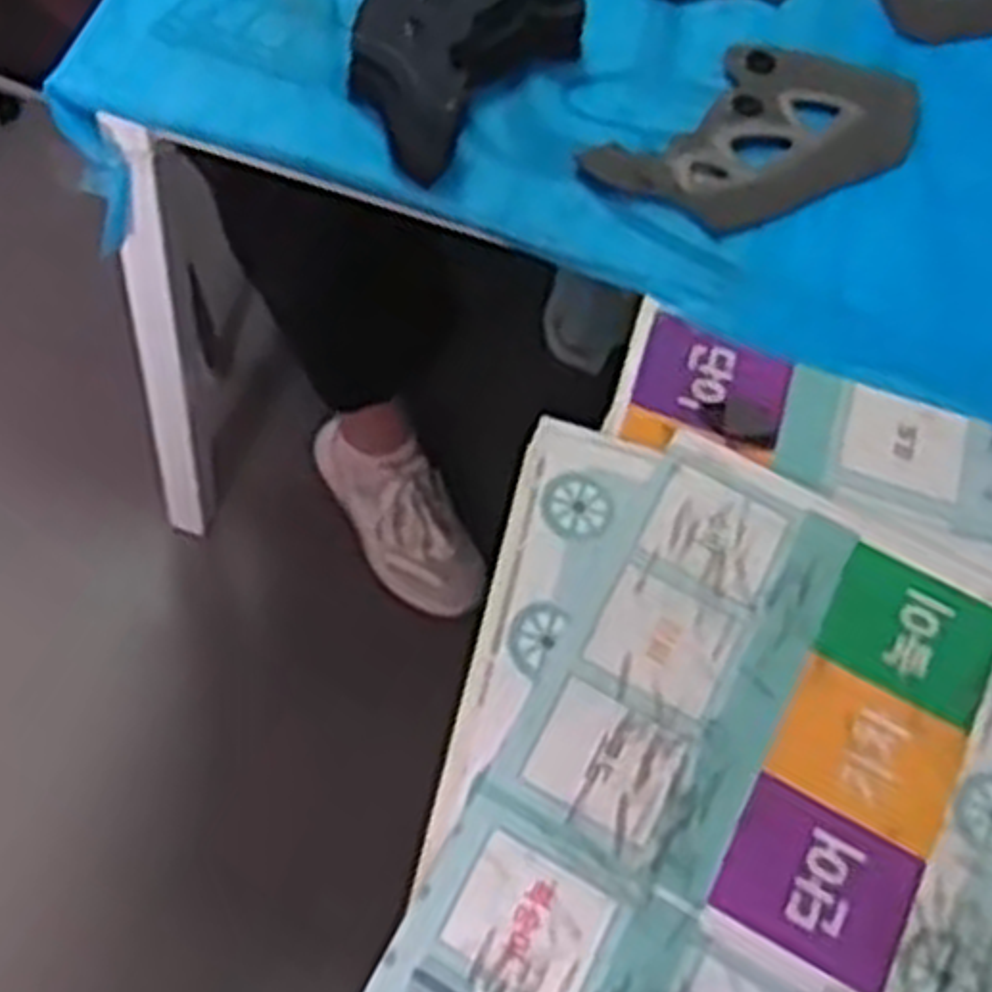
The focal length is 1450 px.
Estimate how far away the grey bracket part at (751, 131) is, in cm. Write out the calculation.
Opposite edges: (622, 197), (898, 76)
Physical size ≈ 19.4 cm
Size in pixels = √((898 − 622)² + (197 − 76)²) = 301 px
Distance from the camera = focal length × physical size / size in pixels = 1450 × 19.4 / 301 = 93.5 cm
